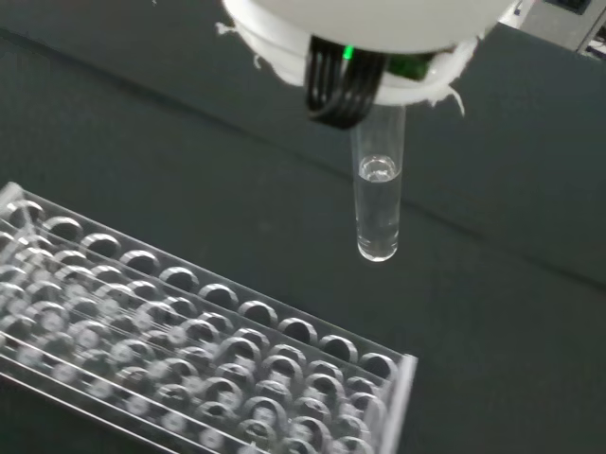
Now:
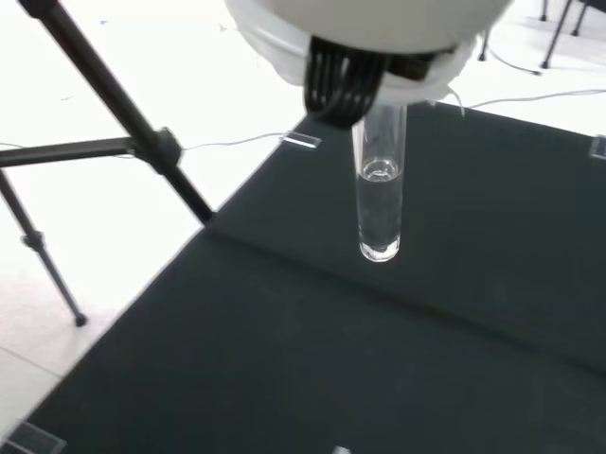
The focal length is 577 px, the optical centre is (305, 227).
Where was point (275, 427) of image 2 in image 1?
out of view
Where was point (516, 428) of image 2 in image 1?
[227, 207]
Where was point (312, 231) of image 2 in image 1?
[57, 22]
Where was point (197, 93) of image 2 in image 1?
out of view
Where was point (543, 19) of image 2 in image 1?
out of view
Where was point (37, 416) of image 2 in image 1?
out of view
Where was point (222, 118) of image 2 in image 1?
out of view
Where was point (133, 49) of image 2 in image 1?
out of view
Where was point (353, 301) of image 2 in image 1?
[88, 90]
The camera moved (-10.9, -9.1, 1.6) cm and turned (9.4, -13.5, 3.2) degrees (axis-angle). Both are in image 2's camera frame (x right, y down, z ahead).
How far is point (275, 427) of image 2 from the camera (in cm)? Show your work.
Match in image 1: out of view, so can't triangulate
Estimated depth ≈ 43.5 cm
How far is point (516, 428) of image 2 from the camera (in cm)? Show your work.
Match in image 1: (227, 207)
Lens distortion: small
With the camera's turn undone = (227, 207) rotated by (-9.4, 13.5, -3.2) degrees = (365, 303)
Shift in x = 365 - 516 = -151 px
Pixels from centre = 365 - 305 = 60 px
Depth = (focal length · move right - pixels from centre · move ahead) / shift = (577 · (-10.9) - 60 · 1.6) / (-151) = (-6289.3 - 96) / (-151) = -6385.3 / (-151) = 42.3 cm
